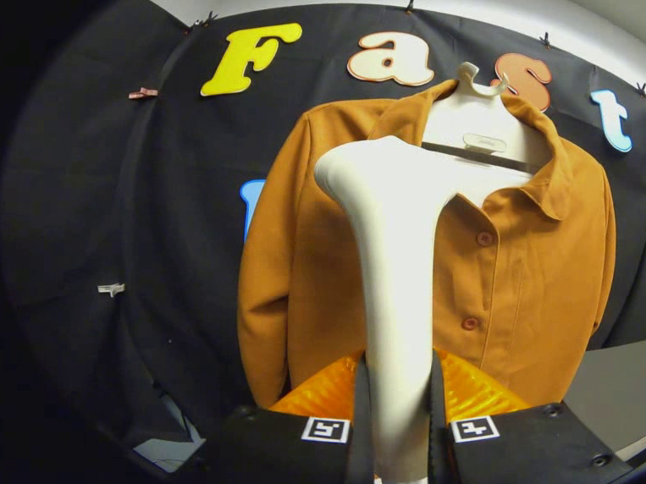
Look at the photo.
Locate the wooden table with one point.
Can't see any wooden table.
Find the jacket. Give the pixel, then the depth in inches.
(532, 272), 8.4in
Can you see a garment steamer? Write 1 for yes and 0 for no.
1
